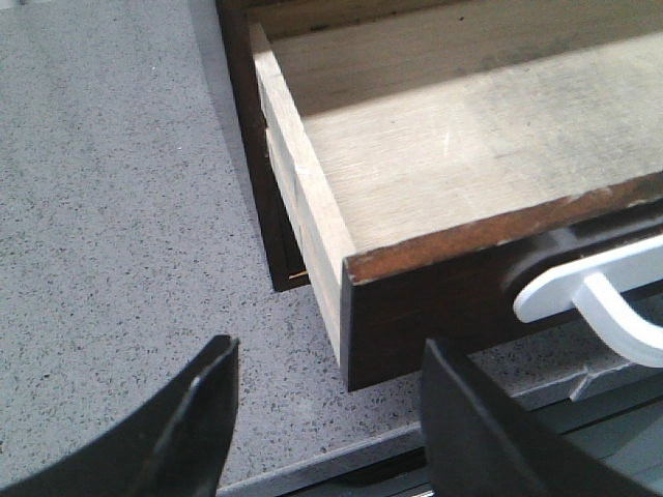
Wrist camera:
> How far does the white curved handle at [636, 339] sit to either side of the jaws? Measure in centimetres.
9.0 cm to the right
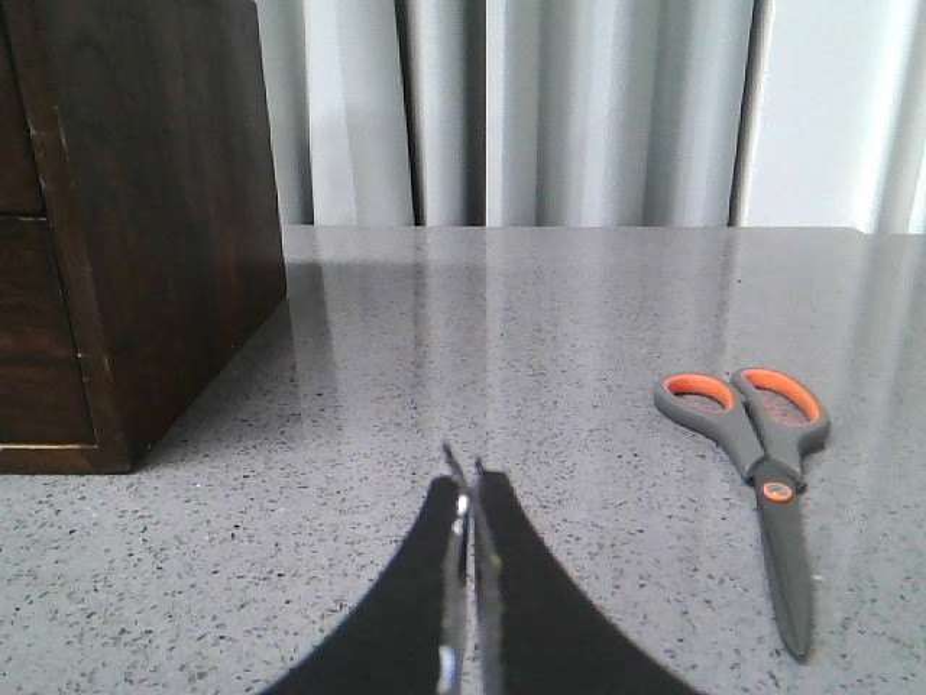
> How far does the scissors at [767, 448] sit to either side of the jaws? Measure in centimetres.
13.1 cm to the right
